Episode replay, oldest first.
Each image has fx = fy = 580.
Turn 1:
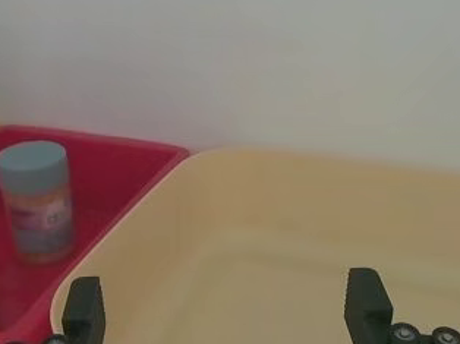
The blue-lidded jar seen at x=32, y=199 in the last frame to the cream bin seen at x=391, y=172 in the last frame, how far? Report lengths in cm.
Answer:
24.9 centimeters
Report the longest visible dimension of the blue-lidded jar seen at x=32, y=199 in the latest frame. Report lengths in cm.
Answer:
8.7 centimeters
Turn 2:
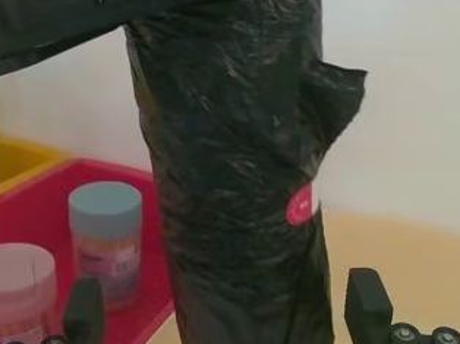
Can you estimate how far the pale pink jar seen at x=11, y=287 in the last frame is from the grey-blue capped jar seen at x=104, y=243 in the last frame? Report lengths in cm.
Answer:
9.5 centimeters
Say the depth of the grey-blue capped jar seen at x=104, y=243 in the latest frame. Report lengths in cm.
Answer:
37.9 centimeters
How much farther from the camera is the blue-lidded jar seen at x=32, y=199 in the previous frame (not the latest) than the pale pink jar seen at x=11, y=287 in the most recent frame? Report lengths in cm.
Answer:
10.6 centimeters
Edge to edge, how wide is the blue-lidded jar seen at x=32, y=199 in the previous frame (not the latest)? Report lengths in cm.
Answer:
4.7 centimeters
